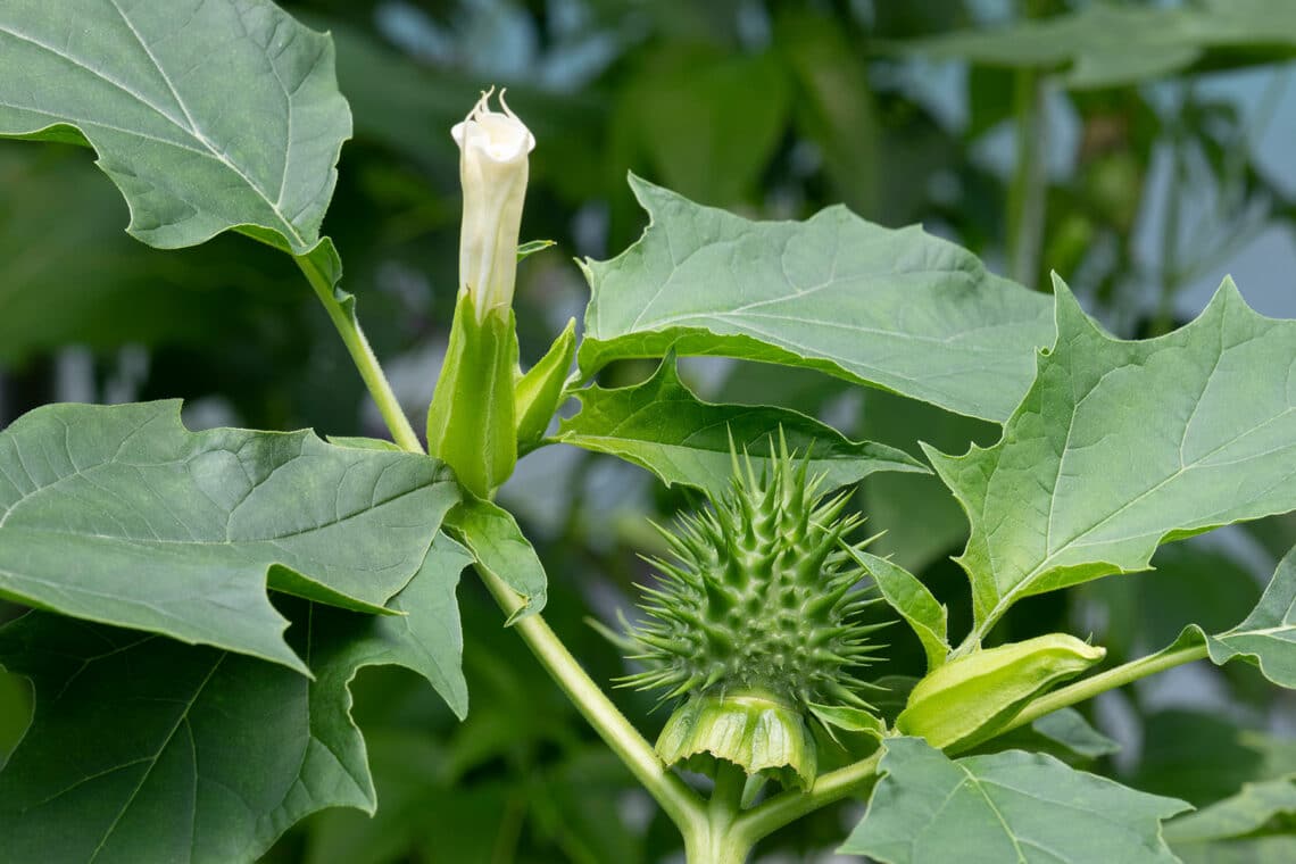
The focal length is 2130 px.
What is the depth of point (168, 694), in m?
0.323
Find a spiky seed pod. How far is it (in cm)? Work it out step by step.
Pixel: (757, 622)
Opposite edges: (737, 762), (783, 443)
Span in pixels = sqrt((783 - 737)^2 + (762 - 443)^2) = 322 px
Physical span ≈ 5.3 cm
Distance = focal length * physical span / span in pixels = 2130 * 5.3 / 322 = 35.1 cm
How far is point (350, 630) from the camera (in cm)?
32.8
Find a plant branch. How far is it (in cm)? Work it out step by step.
Pixel: (601, 709)
Opposite edges: (480, 567), (695, 821)
Span in pixels = sqrt((695 - 480)^2 + (821 - 567)^2) = 333 px
Physical span ≈ 5.4 cm
Distance = focal length * physical span / span in pixels = 2130 * 5.4 / 333 = 34.5 cm
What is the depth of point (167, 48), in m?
0.390
